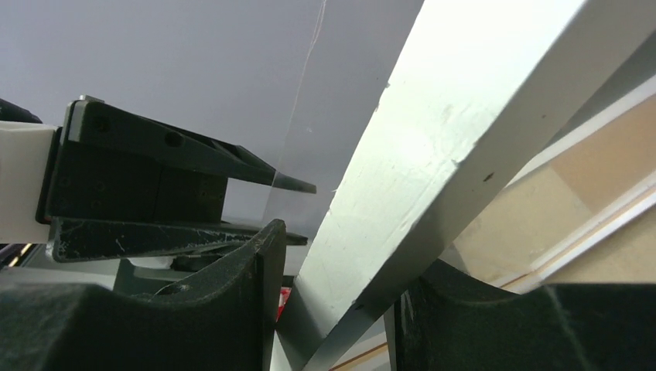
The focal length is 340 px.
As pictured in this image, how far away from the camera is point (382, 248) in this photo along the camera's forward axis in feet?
0.246

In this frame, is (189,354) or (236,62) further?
(236,62)

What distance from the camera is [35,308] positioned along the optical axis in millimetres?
32

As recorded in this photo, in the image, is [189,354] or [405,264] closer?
[189,354]

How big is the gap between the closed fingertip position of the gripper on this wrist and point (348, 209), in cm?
6.4

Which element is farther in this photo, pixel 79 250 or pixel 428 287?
pixel 79 250

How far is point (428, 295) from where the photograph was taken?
0.221ft

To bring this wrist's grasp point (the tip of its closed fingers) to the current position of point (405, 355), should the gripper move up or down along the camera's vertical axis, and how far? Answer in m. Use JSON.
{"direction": "down", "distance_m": 0.029}

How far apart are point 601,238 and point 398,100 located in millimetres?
348

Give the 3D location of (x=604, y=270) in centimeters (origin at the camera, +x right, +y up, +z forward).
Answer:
(25.3, -7.4, 31.1)

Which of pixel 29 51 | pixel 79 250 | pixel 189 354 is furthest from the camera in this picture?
pixel 29 51

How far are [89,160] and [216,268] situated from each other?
4.71 inches

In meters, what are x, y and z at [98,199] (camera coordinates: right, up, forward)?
(-0.117, -0.004, 0.165)

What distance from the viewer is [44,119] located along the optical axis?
61.7 centimetres

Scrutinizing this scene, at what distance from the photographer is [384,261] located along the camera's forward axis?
0.244ft

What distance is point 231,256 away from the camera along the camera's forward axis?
9.8 cm

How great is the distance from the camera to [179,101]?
62.7 cm

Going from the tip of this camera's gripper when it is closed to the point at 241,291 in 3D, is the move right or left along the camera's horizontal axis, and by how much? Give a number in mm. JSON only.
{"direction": "left", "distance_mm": 20}

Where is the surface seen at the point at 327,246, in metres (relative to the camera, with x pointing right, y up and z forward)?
(-0.002, -0.016, 0.095)

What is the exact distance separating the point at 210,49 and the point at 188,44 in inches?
1.39

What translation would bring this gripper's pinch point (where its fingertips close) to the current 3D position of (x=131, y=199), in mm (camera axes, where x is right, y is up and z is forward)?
(-104, 11, 25)

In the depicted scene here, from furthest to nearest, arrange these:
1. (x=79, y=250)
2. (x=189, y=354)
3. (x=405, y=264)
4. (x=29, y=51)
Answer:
(x=29, y=51) > (x=79, y=250) > (x=405, y=264) > (x=189, y=354)

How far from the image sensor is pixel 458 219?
7.1 cm

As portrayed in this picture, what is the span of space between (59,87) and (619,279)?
2.751ft

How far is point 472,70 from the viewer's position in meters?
0.055

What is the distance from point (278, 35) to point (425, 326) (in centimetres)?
59.4
